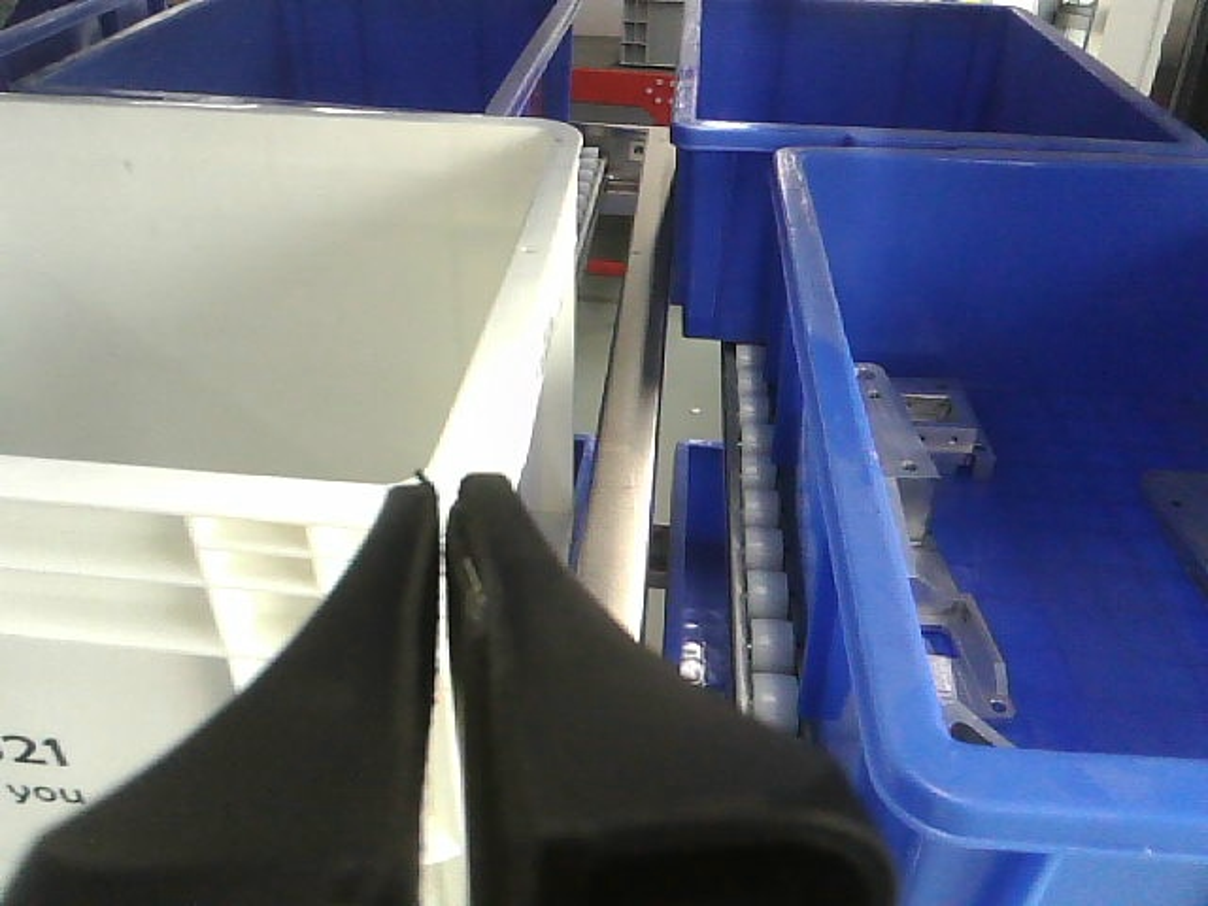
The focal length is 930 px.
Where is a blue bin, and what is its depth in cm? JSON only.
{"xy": [1033, 278], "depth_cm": 61.5}
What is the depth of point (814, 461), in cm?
33.8
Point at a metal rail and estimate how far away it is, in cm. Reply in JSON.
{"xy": [614, 552], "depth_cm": 49.1}
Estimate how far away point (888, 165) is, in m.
0.583
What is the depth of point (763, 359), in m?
0.695
